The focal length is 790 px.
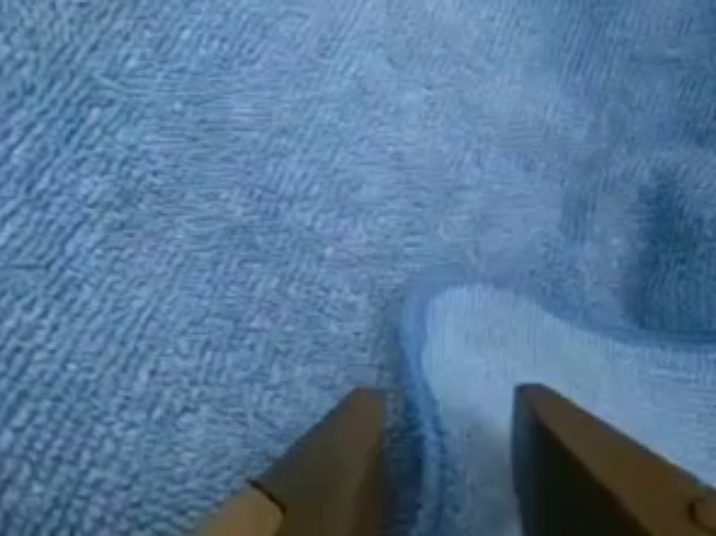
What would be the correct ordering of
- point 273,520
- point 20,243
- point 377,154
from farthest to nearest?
point 377,154, point 20,243, point 273,520

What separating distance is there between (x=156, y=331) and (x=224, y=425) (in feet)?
0.049

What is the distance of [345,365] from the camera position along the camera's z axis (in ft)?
0.368

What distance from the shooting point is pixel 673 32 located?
0.538ft

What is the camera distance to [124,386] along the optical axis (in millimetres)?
97

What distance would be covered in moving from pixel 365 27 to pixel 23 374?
81 millimetres

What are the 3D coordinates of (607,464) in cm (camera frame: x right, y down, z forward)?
(2.5, 2.0, 7.8)

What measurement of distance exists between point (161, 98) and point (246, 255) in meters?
0.026

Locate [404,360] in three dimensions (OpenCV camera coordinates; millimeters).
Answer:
(7, 13, 114)

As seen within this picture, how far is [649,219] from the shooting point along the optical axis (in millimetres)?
148

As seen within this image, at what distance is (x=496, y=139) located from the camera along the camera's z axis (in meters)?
0.145

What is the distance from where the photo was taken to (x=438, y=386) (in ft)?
0.363

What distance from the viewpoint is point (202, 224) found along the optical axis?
0.110m

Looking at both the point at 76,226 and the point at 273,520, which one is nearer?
the point at 273,520

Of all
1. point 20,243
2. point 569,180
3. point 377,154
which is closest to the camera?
point 20,243

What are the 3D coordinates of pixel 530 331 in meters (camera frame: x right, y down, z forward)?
(0.028, 0.010, 0.127)

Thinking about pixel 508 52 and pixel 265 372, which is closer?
pixel 265 372

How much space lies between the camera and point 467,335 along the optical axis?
119 mm

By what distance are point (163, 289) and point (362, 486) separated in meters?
0.043

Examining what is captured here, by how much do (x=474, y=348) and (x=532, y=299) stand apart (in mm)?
21

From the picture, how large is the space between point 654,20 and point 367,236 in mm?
89

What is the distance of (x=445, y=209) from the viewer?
13.2cm

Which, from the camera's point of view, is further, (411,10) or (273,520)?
(411,10)
